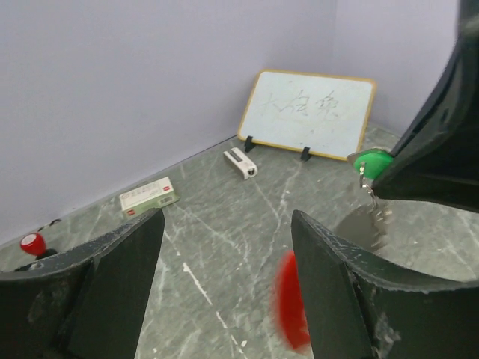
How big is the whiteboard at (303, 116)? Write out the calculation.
Actual span ≈ 30.0 cm
Edges: (244, 111), (367, 122)
Span in the image = √((367 - 244)² + (122 - 111)²) = 123 px
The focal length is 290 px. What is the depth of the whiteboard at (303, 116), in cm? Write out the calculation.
Depth = focal length × actual span / span in the image = 290 × 30.0 / 123 = 70.7 cm
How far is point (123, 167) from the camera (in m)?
0.707
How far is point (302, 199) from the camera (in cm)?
60.7
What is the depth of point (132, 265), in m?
0.100
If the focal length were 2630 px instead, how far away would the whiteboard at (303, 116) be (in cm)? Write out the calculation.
Depth = focal length × actual span / span in the image = 2630 × 30.0 / 123 = 641.5 cm
